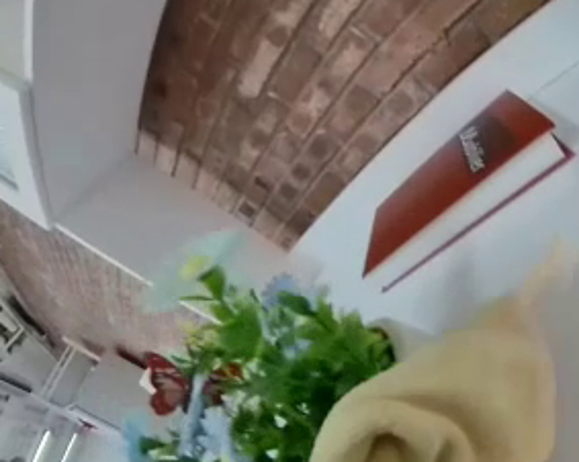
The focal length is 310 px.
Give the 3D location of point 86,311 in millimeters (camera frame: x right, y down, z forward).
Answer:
(-1366, 453, 1914)

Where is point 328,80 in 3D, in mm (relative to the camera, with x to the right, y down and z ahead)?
(59, -264, 546)

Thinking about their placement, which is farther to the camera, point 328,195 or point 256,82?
point 328,195

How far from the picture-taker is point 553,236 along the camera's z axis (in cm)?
18.3

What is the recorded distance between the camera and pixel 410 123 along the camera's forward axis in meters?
0.458

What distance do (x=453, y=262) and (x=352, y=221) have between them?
1.077 feet

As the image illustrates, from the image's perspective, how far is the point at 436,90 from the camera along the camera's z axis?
1.565 ft

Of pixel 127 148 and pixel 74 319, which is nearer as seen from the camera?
pixel 127 148

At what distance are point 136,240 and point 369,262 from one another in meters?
0.466

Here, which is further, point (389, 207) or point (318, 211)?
point (318, 211)

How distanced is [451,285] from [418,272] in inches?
2.54

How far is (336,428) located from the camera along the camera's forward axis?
0.273 feet

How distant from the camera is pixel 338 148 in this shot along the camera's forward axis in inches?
24.29

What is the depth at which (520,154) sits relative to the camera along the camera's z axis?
22.9 centimetres

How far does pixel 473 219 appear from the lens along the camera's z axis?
27.7cm

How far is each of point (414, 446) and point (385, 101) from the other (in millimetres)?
552

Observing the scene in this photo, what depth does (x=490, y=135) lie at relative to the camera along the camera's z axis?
0.295 metres

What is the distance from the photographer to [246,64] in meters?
0.583

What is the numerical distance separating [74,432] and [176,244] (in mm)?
4084

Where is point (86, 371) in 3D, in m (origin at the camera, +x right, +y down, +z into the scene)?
(-1.944, 1.154, 2.521)

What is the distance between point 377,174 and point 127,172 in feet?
1.734

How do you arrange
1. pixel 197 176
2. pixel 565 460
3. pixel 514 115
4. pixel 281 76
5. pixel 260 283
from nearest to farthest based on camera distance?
pixel 565 460 < pixel 514 115 < pixel 281 76 < pixel 260 283 < pixel 197 176

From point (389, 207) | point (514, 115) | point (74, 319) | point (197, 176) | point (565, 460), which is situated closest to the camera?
point (565, 460)
